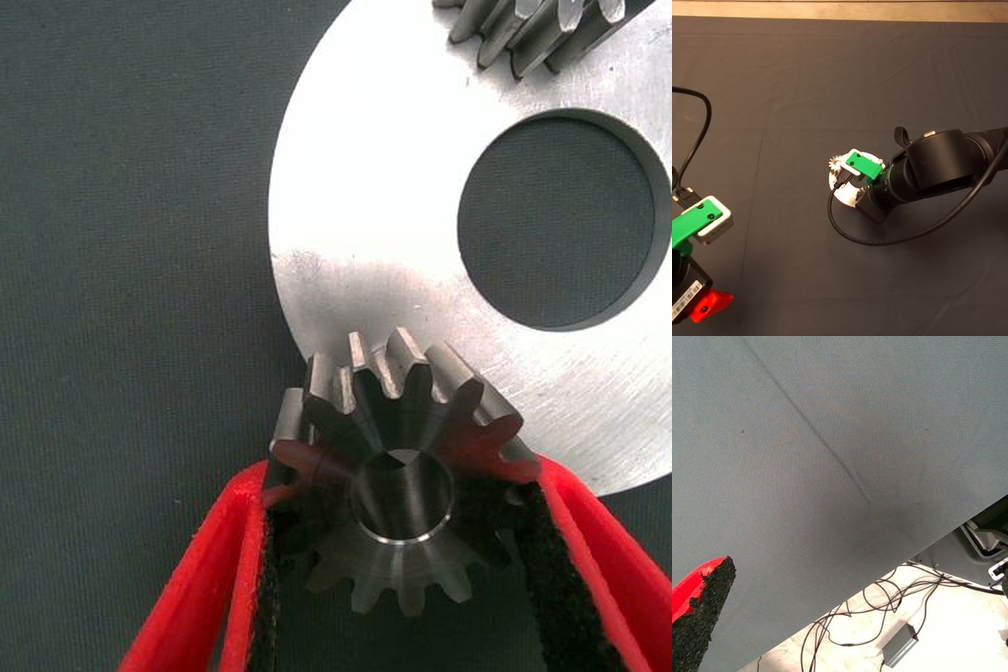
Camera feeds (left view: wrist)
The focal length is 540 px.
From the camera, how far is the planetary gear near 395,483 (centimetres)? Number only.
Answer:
8.8
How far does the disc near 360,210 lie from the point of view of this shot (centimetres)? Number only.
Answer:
12.4
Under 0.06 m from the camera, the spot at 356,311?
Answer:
No.
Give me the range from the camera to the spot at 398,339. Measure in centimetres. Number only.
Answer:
9.5
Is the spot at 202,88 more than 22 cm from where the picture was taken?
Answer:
No.
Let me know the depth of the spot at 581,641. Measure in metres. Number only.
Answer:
0.065
